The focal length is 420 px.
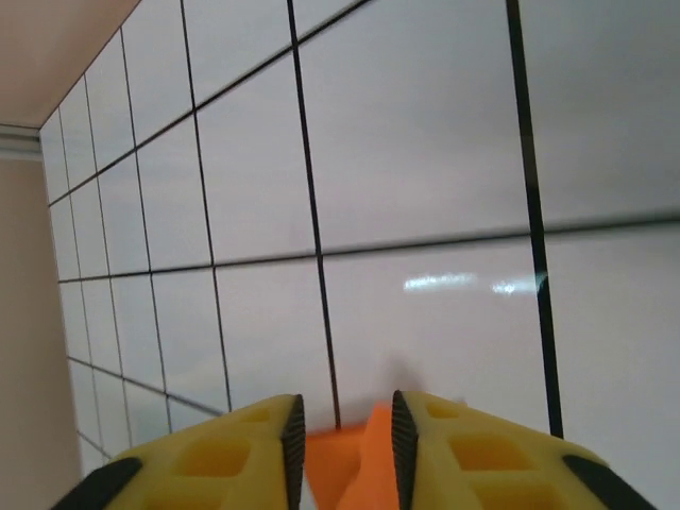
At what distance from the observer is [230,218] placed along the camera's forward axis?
0.822 ft

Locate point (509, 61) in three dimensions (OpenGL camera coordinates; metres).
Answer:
(0.054, 0.063, -0.132)

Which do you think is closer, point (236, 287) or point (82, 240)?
point (236, 287)

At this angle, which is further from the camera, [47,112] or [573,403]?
[47,112]

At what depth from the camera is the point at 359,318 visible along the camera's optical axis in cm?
18.6

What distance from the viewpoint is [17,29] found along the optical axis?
1.155 feet

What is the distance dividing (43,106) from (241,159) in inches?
17.01

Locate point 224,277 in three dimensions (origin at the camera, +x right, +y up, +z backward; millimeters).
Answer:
(-71, -11, -261)

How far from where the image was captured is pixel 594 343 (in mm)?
123

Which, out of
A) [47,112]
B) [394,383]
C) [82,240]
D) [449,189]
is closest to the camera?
[449,189]

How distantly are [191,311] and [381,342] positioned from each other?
0.555 feet

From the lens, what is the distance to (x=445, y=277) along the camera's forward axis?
6.10 inches

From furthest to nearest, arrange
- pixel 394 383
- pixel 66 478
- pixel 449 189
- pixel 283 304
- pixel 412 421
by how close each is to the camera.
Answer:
pixel 66 478
pixel 283 304
pixel 394 383
pixel 449 189
pixel 412 421

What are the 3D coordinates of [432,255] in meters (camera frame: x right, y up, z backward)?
(0.035, 0.002, -0.158)

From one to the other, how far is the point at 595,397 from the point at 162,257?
294 mm

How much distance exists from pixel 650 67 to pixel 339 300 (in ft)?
0.45

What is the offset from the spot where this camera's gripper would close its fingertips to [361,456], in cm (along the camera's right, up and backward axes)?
(0.8, -5.7, -10.1)

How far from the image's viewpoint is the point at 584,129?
0.12 metres

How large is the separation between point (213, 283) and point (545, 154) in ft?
0.69

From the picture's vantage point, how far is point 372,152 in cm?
17.3

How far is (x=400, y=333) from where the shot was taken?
0.563ft

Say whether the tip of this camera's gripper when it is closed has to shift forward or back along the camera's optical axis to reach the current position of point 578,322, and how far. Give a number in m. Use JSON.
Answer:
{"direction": "forward", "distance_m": 0.032}

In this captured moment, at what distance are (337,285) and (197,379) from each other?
16.5cm

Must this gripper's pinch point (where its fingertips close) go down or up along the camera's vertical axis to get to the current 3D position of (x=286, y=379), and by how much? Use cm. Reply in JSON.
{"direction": "down", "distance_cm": 3.1}

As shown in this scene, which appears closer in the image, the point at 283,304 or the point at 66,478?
the point at 283,304

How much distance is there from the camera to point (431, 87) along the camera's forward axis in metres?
0.15

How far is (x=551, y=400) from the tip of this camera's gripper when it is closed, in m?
0.08
